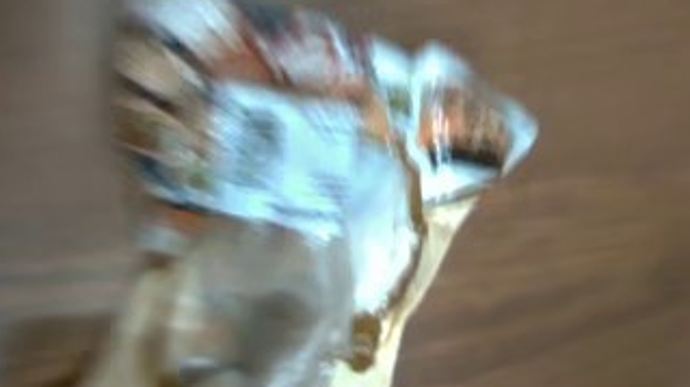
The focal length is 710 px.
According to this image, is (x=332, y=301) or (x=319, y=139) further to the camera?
(x=332, y=301)

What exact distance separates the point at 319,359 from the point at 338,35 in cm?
10.8

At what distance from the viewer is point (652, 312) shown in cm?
35.7

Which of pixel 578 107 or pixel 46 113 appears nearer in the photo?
pixel 46 113

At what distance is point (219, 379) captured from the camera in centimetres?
23.8

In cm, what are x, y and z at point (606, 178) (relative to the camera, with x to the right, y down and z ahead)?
(12.2, -0.7, 31.9)

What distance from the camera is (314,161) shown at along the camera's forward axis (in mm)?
215

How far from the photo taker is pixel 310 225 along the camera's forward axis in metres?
0.22

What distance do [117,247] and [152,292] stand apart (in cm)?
2.1

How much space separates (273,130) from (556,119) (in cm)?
14.6

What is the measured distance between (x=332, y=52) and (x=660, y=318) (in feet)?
0.82

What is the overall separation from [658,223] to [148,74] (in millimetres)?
260

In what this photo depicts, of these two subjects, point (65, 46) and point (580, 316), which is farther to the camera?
point (580, 316)

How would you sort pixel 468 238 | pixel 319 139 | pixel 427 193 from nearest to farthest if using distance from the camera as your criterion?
pixel 319 139 → pixel 427 193 → pixel 468 238

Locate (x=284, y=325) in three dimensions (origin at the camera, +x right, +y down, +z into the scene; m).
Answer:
(-0.020, 0.044, 0.237)

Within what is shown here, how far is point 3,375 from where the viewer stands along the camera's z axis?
24.3 centimetres

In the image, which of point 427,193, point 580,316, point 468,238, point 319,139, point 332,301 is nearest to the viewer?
point 319,139

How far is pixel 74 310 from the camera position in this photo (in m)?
0.25

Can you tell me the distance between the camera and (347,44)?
0.22 metres

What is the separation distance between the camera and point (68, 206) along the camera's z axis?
0.23 metres

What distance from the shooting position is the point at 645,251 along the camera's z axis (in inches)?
13.50

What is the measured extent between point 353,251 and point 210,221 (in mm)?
48

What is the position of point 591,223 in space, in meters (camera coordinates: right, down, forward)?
(0.116, 0.014, 0.324)
